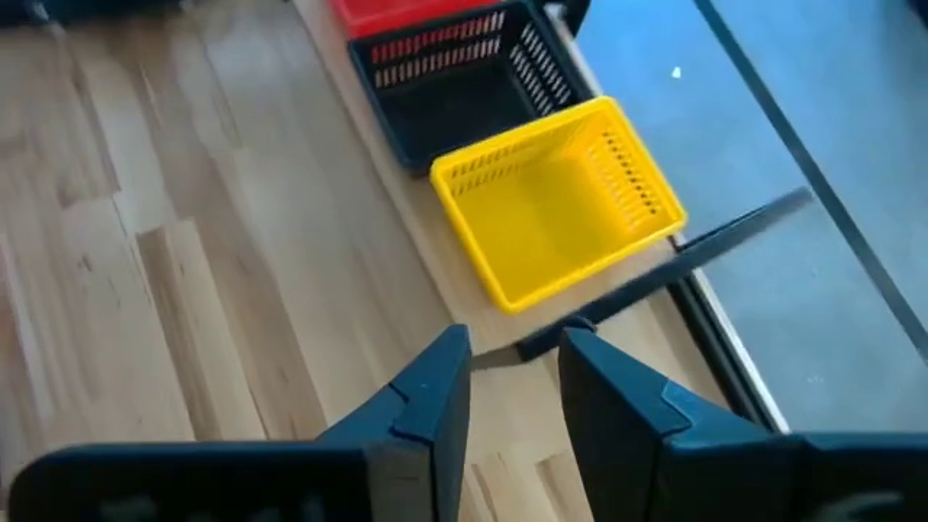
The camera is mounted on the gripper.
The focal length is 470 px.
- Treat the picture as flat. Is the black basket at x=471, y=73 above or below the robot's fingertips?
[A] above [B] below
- A
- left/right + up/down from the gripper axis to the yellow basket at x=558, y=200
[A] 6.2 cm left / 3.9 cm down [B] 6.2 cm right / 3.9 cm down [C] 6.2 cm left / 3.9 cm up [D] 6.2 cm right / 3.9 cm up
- B
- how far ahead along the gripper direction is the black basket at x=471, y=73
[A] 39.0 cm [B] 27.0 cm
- A
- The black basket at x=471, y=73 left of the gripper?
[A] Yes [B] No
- A
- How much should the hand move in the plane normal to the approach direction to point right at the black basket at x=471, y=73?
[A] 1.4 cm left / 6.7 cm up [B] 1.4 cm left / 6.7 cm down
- A
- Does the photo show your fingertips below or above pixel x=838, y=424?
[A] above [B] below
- A
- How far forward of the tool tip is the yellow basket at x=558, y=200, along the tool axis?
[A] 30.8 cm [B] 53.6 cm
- A
